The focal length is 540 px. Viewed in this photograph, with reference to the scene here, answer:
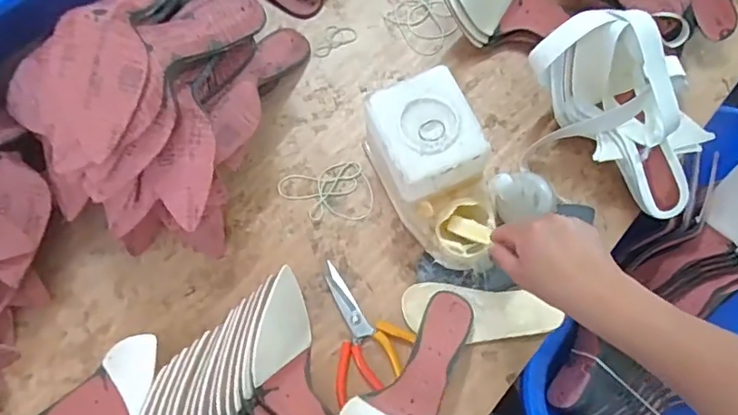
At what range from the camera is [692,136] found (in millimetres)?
591

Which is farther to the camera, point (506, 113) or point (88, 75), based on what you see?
point (506, 113)

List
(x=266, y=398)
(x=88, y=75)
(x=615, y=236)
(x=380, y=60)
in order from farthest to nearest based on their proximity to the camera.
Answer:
(x=380, y=60) → (x=615, y=236) → (x=266, y=398) → (x=88, y=75)

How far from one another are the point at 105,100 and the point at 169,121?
0.054 meters

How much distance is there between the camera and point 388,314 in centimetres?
62.9

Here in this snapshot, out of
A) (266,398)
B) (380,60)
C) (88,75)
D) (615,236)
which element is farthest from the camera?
(380,60)

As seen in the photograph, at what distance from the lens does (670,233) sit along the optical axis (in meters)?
0.759

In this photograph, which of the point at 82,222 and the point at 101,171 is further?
the point at 82,222

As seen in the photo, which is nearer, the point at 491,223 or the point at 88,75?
the point at 88,75

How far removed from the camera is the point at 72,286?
65.4 cm

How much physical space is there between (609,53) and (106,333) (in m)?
0.634

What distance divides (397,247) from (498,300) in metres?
0.136

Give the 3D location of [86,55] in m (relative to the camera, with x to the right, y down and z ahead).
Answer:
(-0.254, -0.138, 0.520)

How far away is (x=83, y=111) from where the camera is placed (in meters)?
0.518

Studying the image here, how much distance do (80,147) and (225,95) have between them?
155 mm

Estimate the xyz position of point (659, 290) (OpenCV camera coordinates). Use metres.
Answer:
(0.429, 0.122, 0.757)

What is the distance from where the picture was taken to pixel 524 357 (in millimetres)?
606

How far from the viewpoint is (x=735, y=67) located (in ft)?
2.314

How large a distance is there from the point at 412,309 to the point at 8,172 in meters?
0.456

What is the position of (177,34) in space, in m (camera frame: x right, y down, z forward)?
(-0.188, -0.173, 0.561)

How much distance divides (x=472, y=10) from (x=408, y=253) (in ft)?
1.029

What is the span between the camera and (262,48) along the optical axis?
0.703 m

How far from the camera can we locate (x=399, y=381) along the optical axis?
0.550 m
